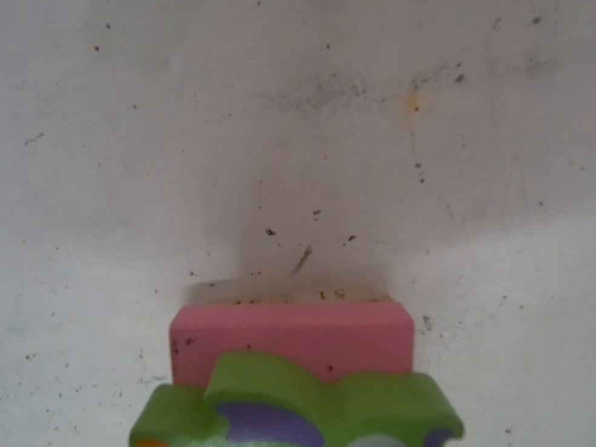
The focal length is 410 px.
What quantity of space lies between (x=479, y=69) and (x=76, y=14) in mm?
126

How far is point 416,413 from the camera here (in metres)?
0.083

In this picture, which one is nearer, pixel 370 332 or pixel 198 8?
pixel 370 332

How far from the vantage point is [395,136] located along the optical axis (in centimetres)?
13.6

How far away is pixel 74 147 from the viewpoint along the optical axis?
0.134m

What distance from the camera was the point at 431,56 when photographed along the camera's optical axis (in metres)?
0.133

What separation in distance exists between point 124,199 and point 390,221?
0.089 metres

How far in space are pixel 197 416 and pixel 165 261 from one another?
0.064 meters

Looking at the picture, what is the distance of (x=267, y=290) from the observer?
0.464 feet

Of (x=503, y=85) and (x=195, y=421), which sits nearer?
(x=195, y=421)

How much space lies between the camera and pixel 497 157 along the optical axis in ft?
0.452

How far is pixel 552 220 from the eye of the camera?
0.462 ft

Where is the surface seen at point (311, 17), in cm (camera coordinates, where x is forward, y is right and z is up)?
(13.0, 0.4, 5.9)

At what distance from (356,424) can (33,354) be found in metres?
0.123

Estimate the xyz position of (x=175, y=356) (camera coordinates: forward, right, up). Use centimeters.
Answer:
(9.8, -3.0, -3.1)

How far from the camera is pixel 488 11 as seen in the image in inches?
5.18

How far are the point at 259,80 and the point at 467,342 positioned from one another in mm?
111

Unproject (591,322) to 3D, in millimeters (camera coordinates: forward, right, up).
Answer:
(146, 105, -34)

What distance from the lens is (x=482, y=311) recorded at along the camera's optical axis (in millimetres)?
145

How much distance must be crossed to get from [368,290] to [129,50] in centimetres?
10.7
